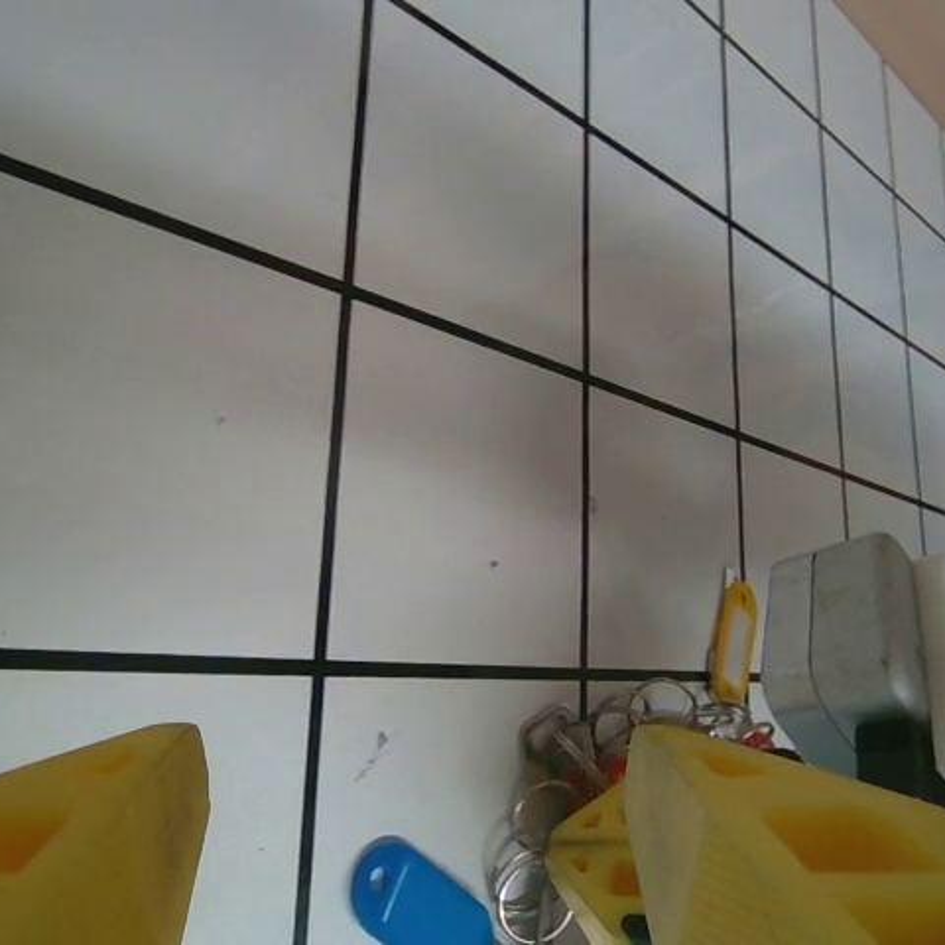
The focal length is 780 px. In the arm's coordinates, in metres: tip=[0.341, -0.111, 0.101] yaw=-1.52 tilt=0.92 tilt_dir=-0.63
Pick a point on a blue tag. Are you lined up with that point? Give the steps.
Blue tag: at (420, 896)
Spot straight below the gripper: (138, 708)
Offset right in the picture ≈ 0.076 m
Offset up in the picture ≈ -0.051 m
Picture right, in the arm's axes = (cos(yaw), sin(yaw)) = (cos(-1.52), sin(-1.52)) = (0.051, -0.999)
Picture up, in the arm's axes = (-sin(yaw), cos(yaw)) = (0.999, 0.051)
Move = offset right × picture right + offset up × picture up = 0.076 × (0.051, -0.999) + (-0.051) × (0.999, 0.051) = (-0.047, -0.079) m
Target = tip + move = (0.341, -0.111) + (-0.047, -0.079) = (0.294, -0.190) m
Distance to move = √((-0.047)² + (-0.079)²) = 0.092 m
Lined up (within 0.02 m)? 0.092 ≥ 0.02, so no
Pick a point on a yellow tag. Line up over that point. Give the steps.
Yellow tag: at (735, 634)
Spot straight below the gripper: (138, 708)
Offset right in the picture ≈ 0.235 m
Offset up in the picture ≈ 0.015 m
Picture right, in the arm's axes = (cos(yaw), sin(yaw)) = (cos(-1.52), sin(-1.52)) = (0.051, -0.999)
Picture up, in the arm's axes = (-sin(yaw), cos(yaw)) = (0.999, 0.051)
Move = offset right × picture right + offset up × picture up = 0.235 × (0.051, -0.999) + 0.015 × (0.999, 0.051) = (0.027, -0.234) m
Target = tip + move = (0.341, -0.111) + (0.027, -0.234) = (0.368, -0.345) m
Distance to move = √(0.027² + (-0.234)²) = 0.236 m
Lined up to begin with (within 0.02 m)? 0.236 ≥ 0.02, so no
